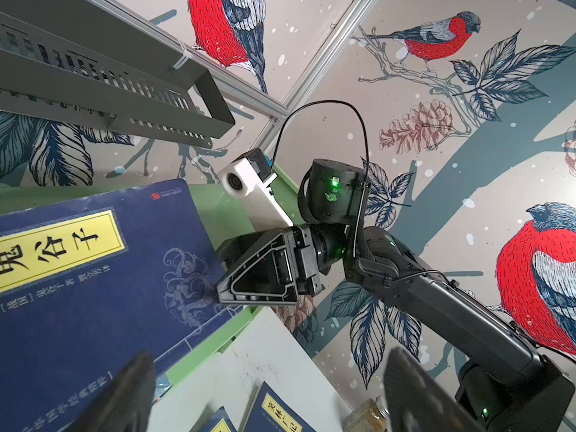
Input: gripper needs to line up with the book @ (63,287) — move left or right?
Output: left
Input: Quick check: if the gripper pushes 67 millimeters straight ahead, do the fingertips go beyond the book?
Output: no
